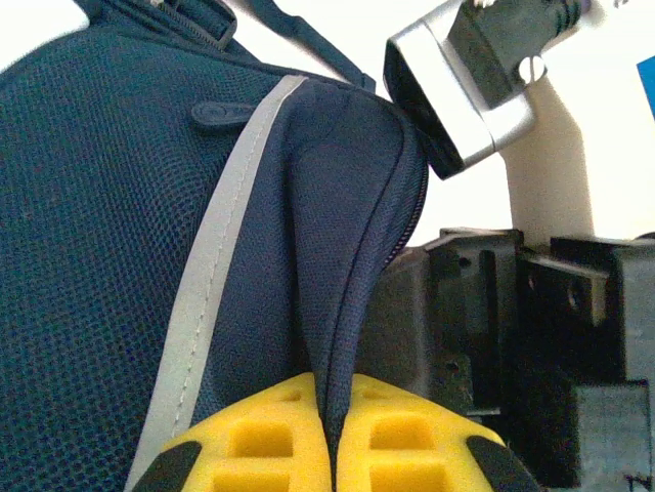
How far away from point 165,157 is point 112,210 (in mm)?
25

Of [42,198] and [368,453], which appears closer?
[368,453]

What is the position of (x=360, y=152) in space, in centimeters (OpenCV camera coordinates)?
(0.9, -2.6, 11.4)

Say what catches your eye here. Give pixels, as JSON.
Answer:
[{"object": "zip", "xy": [413, 222]}]

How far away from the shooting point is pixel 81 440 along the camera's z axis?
4.16 inches

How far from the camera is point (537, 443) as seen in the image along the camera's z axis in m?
0.082

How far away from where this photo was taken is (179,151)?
0.446 feet

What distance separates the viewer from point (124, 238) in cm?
12.8

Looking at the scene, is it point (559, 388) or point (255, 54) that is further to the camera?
point (255, 54)

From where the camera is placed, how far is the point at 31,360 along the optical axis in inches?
4.39

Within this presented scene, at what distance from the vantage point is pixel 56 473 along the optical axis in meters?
0.102

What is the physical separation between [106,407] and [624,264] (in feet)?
0.410

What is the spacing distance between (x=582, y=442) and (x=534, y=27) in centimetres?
9.0

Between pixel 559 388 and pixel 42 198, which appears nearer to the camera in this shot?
pixel 559 388

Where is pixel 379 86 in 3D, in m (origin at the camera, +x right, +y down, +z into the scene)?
(0.049, -0.151, 0.382)

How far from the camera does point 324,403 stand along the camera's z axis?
0.074 m

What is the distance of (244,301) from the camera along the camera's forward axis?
0.347 ft

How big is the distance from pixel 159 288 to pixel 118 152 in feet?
0.183
